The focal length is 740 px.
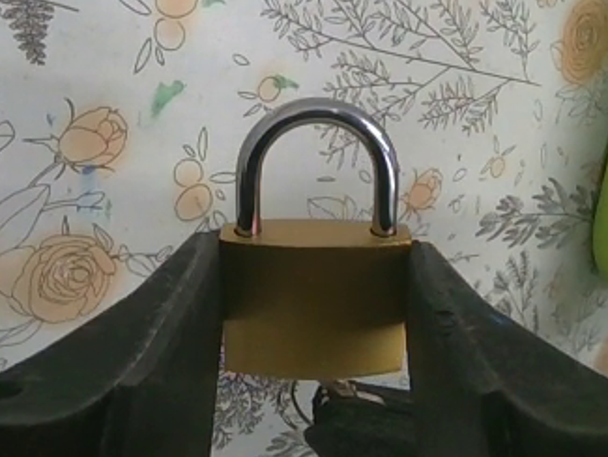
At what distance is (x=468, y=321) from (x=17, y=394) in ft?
0.19

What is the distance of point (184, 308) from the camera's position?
10.7 centimetres

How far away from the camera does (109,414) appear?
0.231ft

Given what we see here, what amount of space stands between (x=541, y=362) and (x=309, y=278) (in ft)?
0.19

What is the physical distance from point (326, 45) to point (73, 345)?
16.6 centimetres

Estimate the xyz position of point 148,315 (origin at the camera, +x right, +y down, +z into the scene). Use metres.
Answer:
(-0.021, 0.012, 0.101)

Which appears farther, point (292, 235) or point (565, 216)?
point (565, 216)

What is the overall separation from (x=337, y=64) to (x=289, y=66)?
0.067 ft

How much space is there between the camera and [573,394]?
0.255 ft

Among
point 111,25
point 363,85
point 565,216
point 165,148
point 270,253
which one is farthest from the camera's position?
point 565,216

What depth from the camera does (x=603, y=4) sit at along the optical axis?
329 mm

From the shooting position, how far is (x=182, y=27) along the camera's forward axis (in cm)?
20.0

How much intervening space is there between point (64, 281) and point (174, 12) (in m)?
0.08

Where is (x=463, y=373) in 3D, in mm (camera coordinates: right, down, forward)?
(18, 17, 86)

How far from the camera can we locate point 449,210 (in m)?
0.30

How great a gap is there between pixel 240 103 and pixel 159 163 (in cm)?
3.1

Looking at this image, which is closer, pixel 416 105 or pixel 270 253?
pixel 270 253

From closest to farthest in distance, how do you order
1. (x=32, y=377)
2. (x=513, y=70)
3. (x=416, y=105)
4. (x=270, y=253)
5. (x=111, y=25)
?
(x=32, y=377) → (x=270, y=253) → (x=111, y=25) → (x=416, y=105) → (x=513, y=70)

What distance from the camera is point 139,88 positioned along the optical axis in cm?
19.9

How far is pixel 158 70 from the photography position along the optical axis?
0.20 m

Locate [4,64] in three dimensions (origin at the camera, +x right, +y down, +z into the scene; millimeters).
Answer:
(-72, -39, 175)

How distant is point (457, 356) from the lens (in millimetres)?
90

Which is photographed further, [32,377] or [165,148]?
[165,148]
